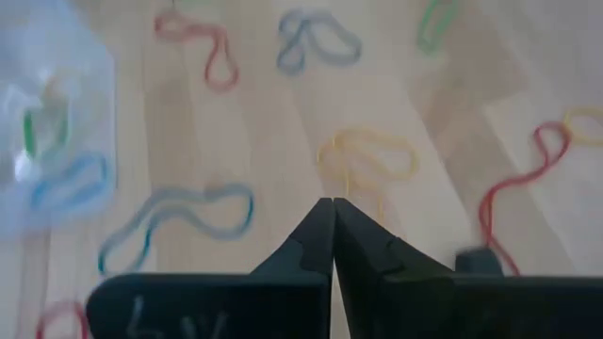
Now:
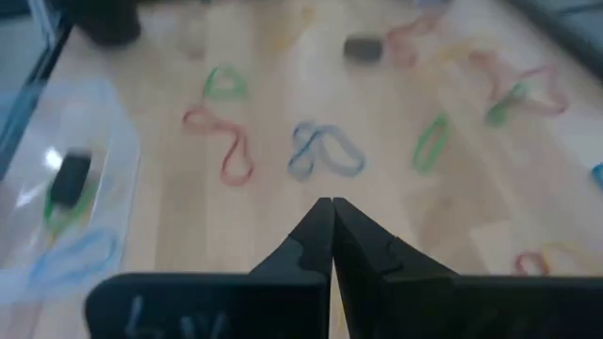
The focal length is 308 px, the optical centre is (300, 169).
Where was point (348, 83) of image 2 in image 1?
out of view
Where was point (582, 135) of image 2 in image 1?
out of view
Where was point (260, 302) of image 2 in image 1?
on the gripper
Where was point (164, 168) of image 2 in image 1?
[143, 83]
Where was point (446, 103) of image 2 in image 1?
out of view
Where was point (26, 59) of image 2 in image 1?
out of view
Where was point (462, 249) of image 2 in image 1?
[473, 127]
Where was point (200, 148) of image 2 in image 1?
[178, 56]
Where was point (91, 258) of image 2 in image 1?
[85, 182]
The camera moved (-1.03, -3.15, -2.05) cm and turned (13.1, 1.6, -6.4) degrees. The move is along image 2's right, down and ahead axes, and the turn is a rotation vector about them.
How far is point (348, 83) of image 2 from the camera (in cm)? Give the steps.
In image 1: out of view, so can't triangulate
Depth ≈ 40.3 cm
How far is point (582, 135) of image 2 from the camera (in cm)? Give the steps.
In image 1: out of view, so can't triangulate
Depth ≈ 33.2 cm
